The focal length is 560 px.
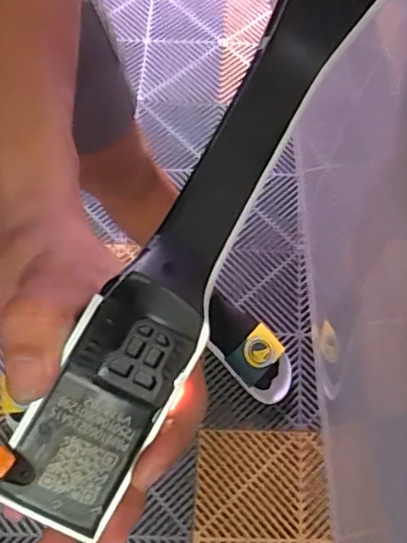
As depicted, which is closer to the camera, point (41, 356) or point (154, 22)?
point (41, 356)

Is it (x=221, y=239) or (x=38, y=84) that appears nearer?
(x=221, y=239)

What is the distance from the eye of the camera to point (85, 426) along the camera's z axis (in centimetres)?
20.7

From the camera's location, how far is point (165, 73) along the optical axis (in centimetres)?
154.2

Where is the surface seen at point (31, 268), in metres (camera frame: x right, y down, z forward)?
(-0.068, -0.001, 0.237)

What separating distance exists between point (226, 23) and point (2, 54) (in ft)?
4.359

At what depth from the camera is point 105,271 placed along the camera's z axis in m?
0.252

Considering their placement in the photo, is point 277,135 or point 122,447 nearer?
point 122,447

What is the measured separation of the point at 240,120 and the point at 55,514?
0.569 ft

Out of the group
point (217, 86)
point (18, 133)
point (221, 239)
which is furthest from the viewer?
point (217, 86)

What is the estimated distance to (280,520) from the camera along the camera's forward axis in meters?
0.994

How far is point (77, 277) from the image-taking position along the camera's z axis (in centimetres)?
23.4

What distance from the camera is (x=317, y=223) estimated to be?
684 mm

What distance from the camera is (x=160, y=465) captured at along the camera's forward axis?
0.206 m

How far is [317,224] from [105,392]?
51.7 centimetres

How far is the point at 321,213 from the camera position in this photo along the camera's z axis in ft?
2.229

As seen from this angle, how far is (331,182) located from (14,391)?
534mm

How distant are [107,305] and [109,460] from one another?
5.8 cm

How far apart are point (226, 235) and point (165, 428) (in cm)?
8.6

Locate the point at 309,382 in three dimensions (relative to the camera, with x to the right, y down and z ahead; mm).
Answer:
(214, 223, 1099)

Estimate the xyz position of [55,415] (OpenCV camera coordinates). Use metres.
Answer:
(-0.052, 0.052, 0.205)

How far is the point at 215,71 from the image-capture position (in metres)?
1.493

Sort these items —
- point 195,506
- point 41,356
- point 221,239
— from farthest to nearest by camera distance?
point 195,506
point 221,239
point 41,356
